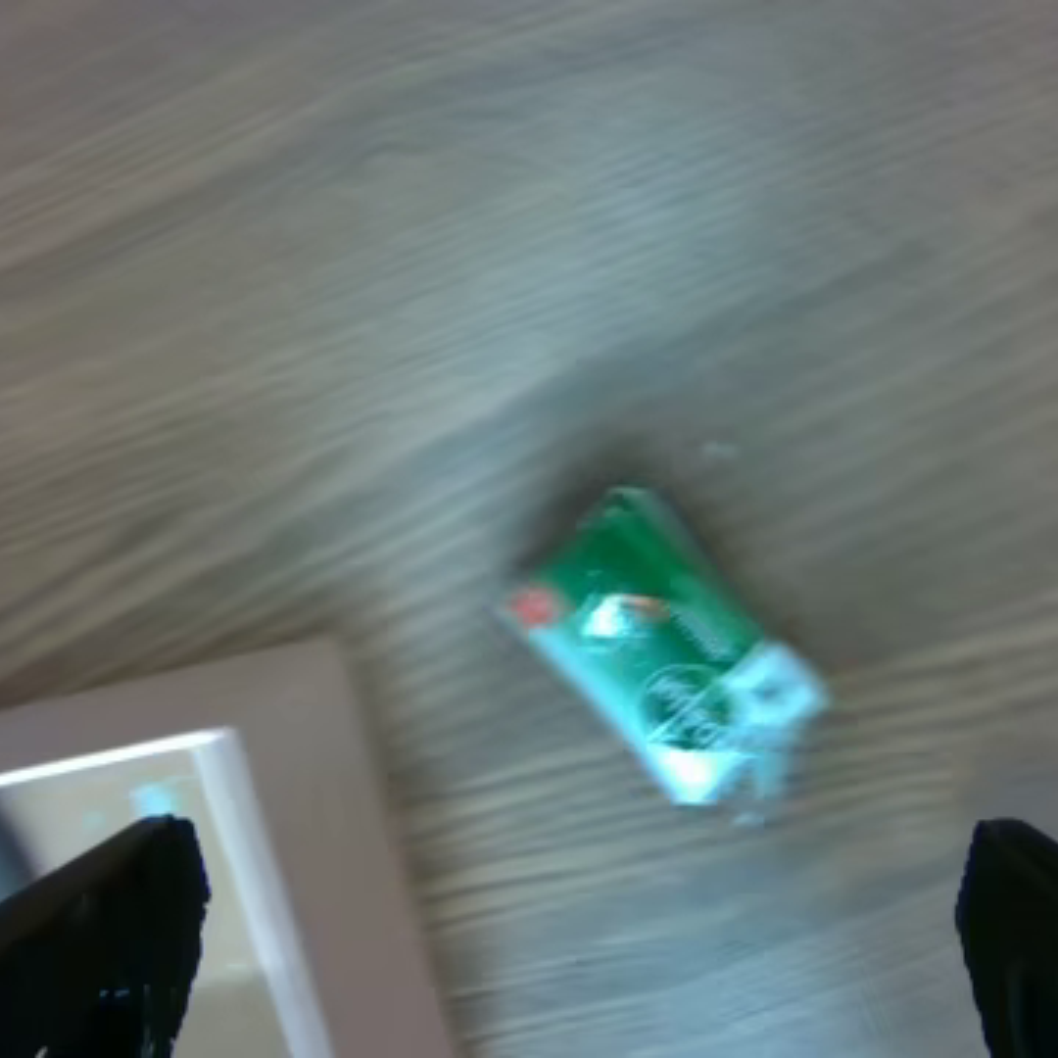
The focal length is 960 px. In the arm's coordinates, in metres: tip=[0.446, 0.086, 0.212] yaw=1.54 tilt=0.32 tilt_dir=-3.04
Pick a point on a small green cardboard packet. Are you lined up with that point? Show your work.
Small green cardboard packet: pixel (624, 612)
Going straight down, the gripper lands at: (598, 573)
Gap right in the image ≈ 0.008 m
Gap up in the image ≈ -0.012 m
Image right, in the arm's axes = (cos(yaw), sin(yaw)) = (cos(1.54), sin(1.54)) = (0.031, 1.000)
Image up, in the arm's axes = (-sin(yaw), cos(yaw)) = (-1.000, 0.031)
Move = gap right × image right + gap up × image up = 0.008 × (0.031, 1.000) + (-0.012) × (-1.000, 0.031) = (0.012, 0.008) m
Goal = tip + move = (0.446, 0.086) + (0.012, 0.008) = (0.458, 0.094) m
Distance to move = √(0.012² + 0.008²) = 0.014 m
Lined up (within 0.02 m)? 0.014 < 0.02, so yes
